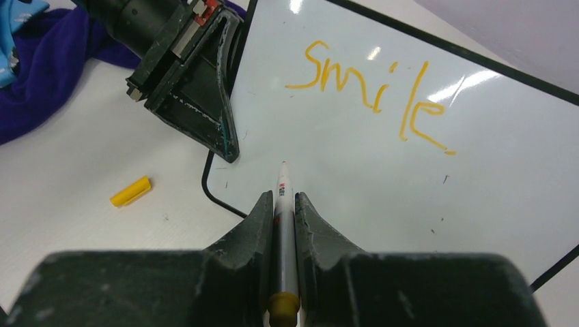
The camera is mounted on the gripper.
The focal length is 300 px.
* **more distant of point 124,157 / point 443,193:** point 124,157
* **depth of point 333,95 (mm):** 224
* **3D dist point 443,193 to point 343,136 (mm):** 89
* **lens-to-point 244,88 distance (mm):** 243
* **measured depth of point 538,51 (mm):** 478
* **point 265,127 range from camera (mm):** 250
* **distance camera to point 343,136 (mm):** 233
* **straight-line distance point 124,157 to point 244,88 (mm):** 176
